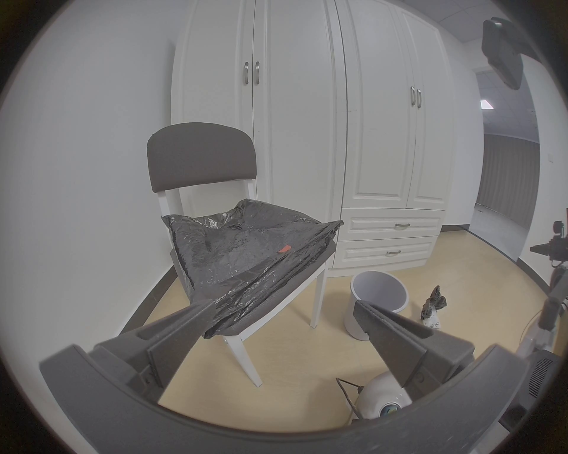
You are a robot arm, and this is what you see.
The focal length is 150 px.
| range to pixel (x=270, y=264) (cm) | 27 |
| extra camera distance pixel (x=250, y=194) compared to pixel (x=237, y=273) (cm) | 37 |
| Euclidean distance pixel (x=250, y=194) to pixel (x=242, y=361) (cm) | 56 |
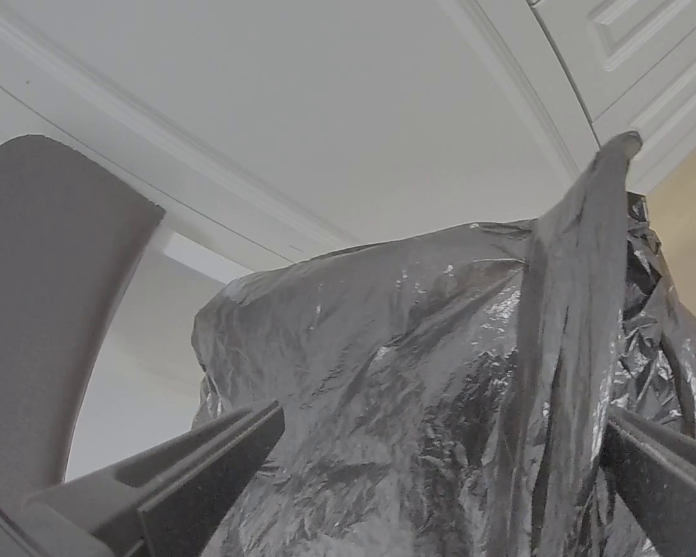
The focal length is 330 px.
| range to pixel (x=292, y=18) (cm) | 24 |
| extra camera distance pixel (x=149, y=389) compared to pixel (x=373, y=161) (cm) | 24 |
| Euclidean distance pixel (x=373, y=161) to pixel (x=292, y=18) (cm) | 16 |
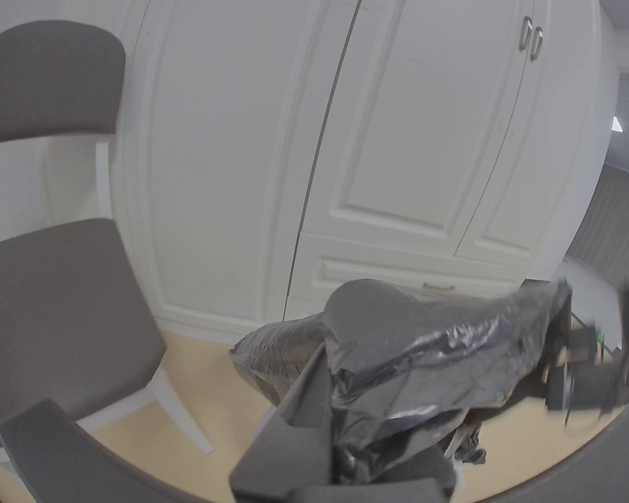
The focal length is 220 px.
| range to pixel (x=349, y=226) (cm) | 44 |
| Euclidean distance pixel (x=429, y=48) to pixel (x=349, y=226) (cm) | 39 |
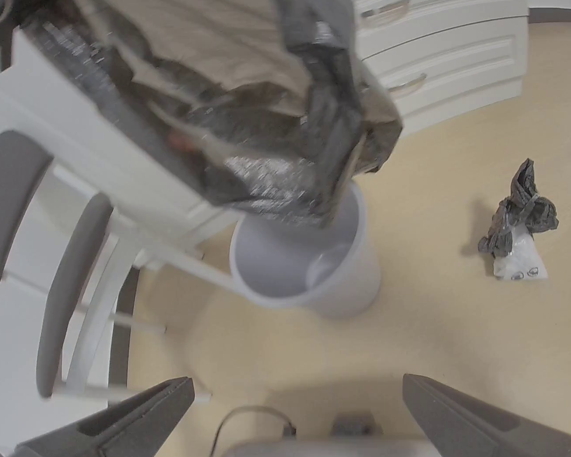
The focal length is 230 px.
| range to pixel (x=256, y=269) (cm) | 40 |
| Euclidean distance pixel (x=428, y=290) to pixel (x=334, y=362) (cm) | 24 |
